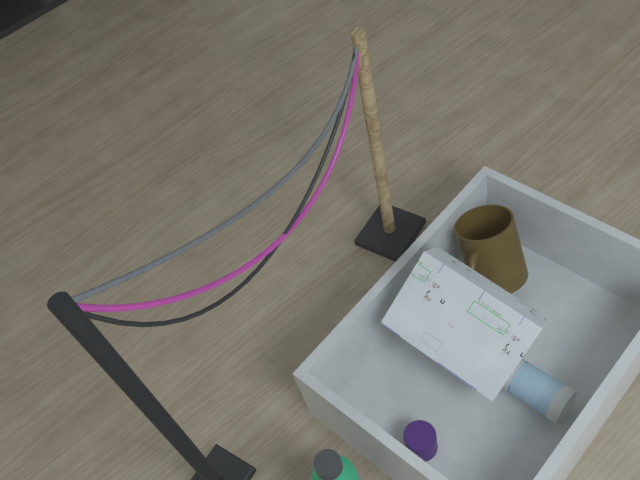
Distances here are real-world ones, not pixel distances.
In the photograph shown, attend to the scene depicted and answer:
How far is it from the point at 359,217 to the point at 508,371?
0.397 metres

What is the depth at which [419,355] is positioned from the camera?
98.2cm

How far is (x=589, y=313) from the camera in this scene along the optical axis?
38.39 inches

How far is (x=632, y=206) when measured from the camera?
1070 millimetres

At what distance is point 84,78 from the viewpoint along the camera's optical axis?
1.498 meters

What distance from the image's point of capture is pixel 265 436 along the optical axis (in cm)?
95.4

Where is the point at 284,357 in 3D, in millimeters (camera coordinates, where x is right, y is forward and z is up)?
(-50, 1021, -166)

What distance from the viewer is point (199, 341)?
106.2 cm

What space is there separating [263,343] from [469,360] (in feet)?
1.048

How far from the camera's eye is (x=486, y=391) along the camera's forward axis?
847 mm

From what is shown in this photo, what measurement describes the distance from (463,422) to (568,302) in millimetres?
229

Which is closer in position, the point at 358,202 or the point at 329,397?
the point at 329,397

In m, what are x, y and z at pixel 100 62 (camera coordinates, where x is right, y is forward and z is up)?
(-0.464, 1.521, 0.375)

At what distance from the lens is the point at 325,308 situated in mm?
1057

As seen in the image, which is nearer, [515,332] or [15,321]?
[515,332]

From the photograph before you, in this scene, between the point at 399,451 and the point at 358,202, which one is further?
the point at 358,202

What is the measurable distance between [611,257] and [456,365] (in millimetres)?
262

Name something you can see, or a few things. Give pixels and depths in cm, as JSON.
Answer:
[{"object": "box", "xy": [463, 321], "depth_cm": 85.2}, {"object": "mug", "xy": [494, 251], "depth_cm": 94.2}]
